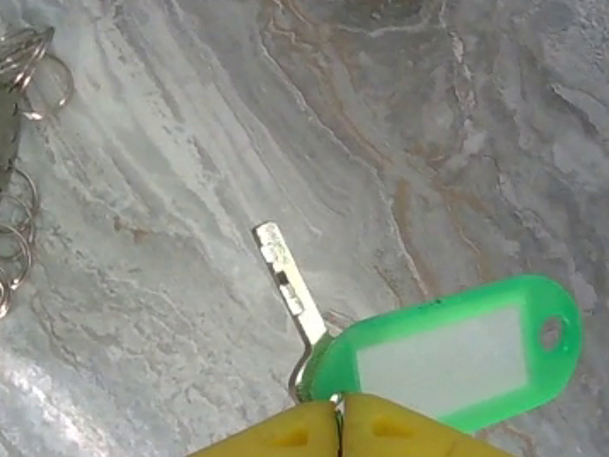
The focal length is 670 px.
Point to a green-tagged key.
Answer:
[449,355]

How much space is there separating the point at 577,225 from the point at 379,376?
146 mm

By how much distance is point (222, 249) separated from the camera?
0.218 metres

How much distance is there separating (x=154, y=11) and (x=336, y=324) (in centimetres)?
12.0

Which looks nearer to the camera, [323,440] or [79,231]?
[323,440]

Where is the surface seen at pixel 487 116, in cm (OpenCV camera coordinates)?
(6.1, -3.7, 21.7)

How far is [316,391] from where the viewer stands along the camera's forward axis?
0.094 metres

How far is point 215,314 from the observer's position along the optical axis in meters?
0.218

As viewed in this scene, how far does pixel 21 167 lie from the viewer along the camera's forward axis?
0.720 ft

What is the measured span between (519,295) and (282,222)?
0.119m

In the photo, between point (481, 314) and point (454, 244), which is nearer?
point (481, 314)

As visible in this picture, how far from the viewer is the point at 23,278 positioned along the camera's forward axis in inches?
8.63

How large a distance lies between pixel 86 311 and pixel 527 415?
0.146 metres

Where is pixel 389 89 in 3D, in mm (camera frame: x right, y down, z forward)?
(28, -46, 217)

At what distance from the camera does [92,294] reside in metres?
0.219

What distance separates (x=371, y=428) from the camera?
8.3 centimetres

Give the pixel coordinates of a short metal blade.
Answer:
[292, 280]

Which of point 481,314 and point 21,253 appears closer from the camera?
point 481,314

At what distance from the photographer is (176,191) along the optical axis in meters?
0.218
